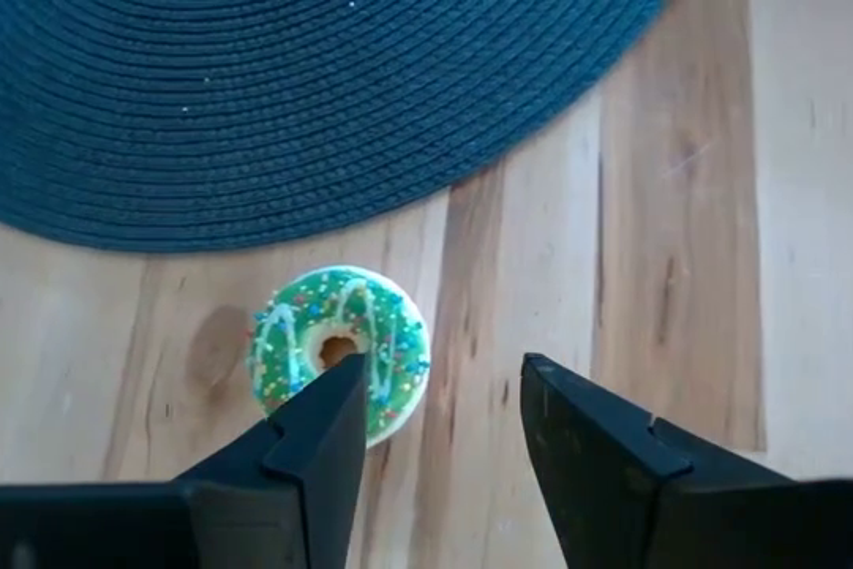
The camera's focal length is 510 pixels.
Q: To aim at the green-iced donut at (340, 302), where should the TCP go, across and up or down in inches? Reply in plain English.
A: Needs 1.1 in left and 0.0 in up to point at the green-iced donut at (340, 302).
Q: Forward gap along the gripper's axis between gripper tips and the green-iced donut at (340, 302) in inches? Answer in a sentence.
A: That'd be 1.4 in.
